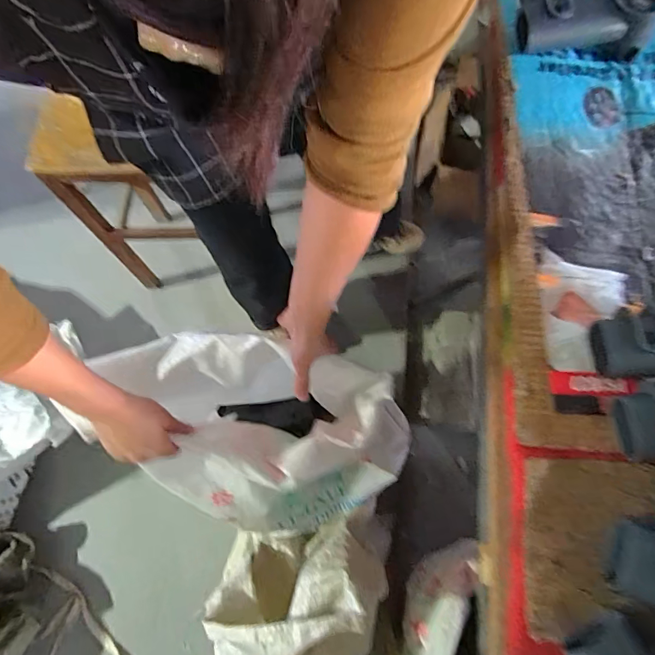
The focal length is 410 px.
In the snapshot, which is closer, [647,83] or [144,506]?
[647,83]

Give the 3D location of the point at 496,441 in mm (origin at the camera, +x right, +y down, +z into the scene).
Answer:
(163, 111, 380)

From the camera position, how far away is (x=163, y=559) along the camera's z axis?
1.07 m

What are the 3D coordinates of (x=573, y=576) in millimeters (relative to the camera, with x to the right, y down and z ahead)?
(200, 203, 311)

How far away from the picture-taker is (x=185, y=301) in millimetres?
1277

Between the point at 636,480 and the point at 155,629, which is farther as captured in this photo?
the point at 155,629

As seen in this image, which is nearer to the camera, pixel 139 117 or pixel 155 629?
pixel 139 117

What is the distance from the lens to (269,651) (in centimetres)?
51.7

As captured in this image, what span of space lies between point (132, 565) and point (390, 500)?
688mm

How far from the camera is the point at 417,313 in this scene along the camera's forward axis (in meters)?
1.18

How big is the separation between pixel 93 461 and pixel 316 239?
3.325 feet

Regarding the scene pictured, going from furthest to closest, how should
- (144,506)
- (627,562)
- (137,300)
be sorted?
(137,300) → (144,506) → (627,562)

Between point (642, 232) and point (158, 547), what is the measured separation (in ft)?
4.08

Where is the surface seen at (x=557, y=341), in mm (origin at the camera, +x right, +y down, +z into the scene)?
(220, 15, 381)

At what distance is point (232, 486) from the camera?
2.167 ft

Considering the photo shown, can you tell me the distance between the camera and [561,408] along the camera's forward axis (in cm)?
36.3

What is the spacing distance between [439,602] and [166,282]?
110.1 centimetres

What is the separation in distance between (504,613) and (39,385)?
46.7 cm

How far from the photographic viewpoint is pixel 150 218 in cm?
132.4

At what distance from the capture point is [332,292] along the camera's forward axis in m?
0.43

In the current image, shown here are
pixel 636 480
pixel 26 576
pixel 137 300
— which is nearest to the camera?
pixel 636 480

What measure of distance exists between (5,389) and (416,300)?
102.3 cm

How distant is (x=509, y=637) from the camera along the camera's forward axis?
31.3cm
